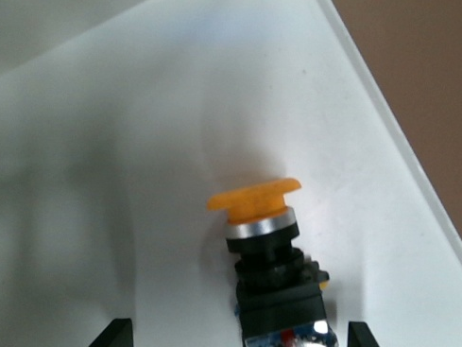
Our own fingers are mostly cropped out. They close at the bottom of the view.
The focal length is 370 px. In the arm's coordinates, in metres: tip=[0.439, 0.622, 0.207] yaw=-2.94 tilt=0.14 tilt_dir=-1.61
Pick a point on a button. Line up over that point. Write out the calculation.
Button: at (270, 290)
Going straight down, the gripper lands at: (243, 330)
Error right in the image ≈ 0.012 m
Error up in the image ≈ 0.022 m
Image right, in the arm's axes = (cos(yaw), sin(yaw)) = (cos(-2.94), sin(-2.94)) = (-0.980, -0.200)
Image up, in the arm's axes = (-sin(yaw), cos(yaw)) = (0.200, -0.980)
Move = error right * image right + error up * image up = 0.012 * (-0.980, -0.200) + 0.022 * (0.200, -0.980) = (-0.007, -0.024) m
Goal = tip + move = (0.439, 0.622) + (-0.007, -0.024) = (0.432, 0.598) m
Distance to move = sqrt((-0.007)^2 + (-0.024)^2) = 0.025 m
Already lined up (within 0.02 m)? 0.025 >= 0.02, so no
